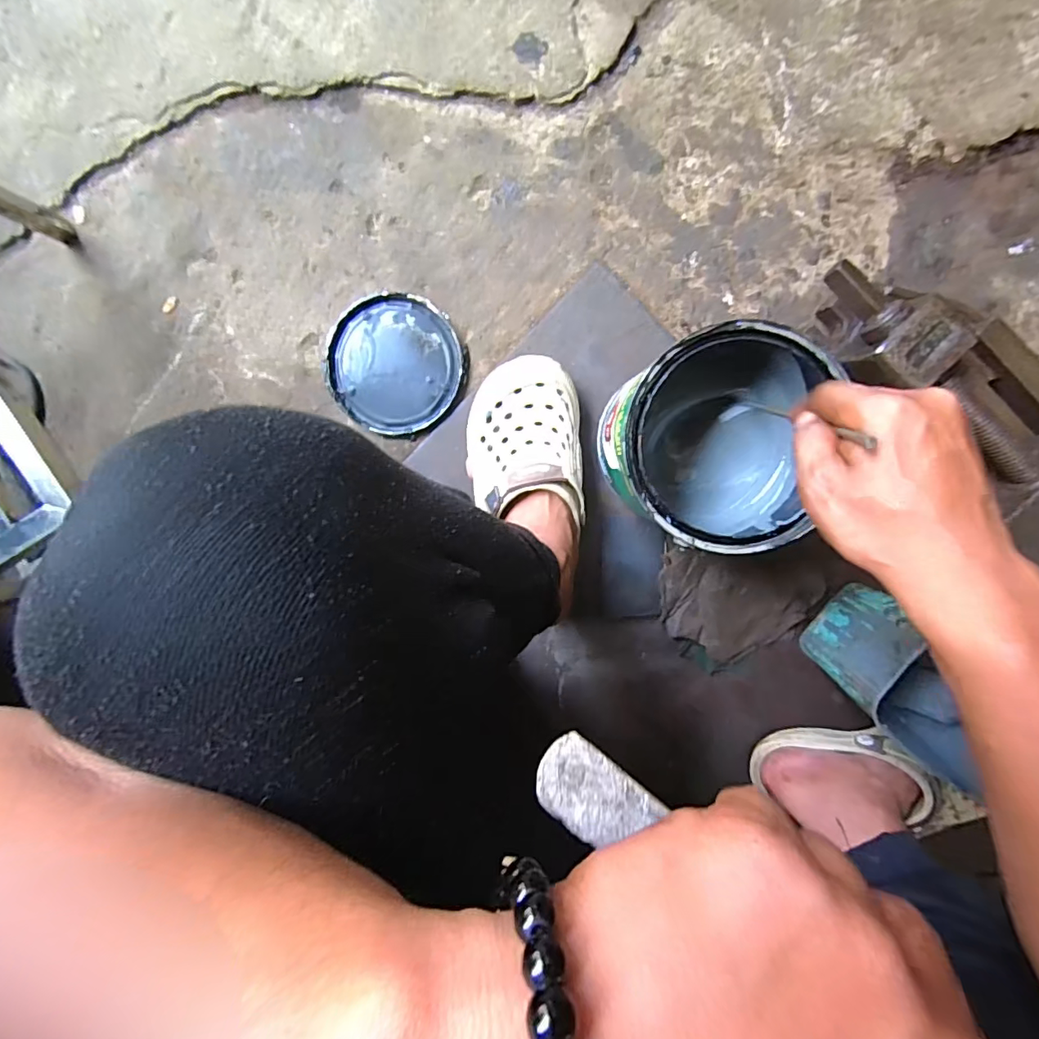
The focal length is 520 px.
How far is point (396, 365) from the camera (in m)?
0.56
